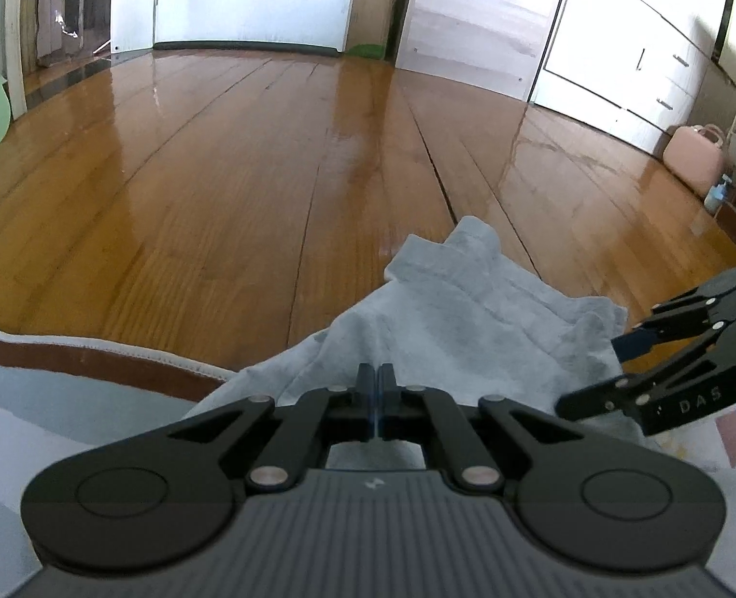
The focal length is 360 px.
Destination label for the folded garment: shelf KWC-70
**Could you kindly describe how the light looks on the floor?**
Light reflects off the floor, giving it a shiny look.

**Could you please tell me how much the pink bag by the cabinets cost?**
Sorry, the photo can't show that.

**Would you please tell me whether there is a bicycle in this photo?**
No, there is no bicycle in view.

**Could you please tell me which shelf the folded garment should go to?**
The folded garment should go to shelf KWC-70.

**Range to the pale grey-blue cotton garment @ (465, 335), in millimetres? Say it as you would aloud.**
Two hundred twenty-five millimetres

